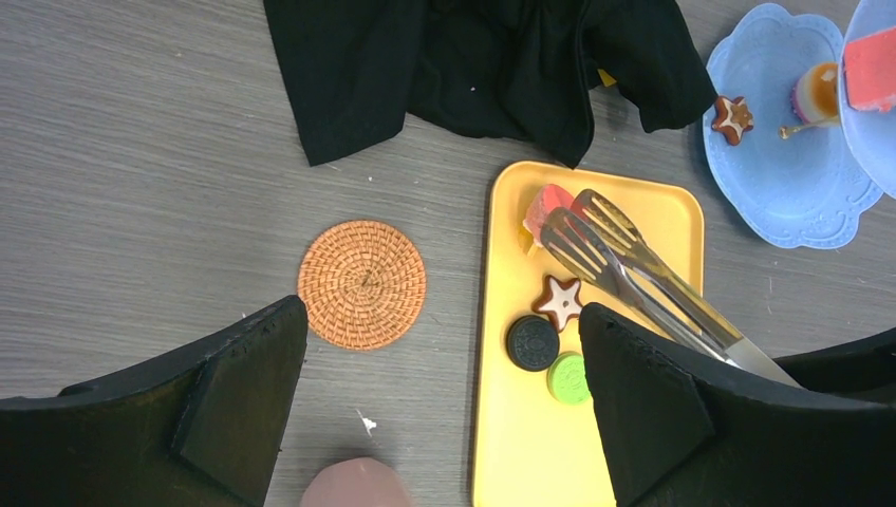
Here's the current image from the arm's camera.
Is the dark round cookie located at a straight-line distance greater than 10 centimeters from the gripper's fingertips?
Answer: yes
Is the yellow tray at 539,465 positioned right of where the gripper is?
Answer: yes
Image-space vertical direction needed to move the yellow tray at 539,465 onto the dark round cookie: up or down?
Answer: up
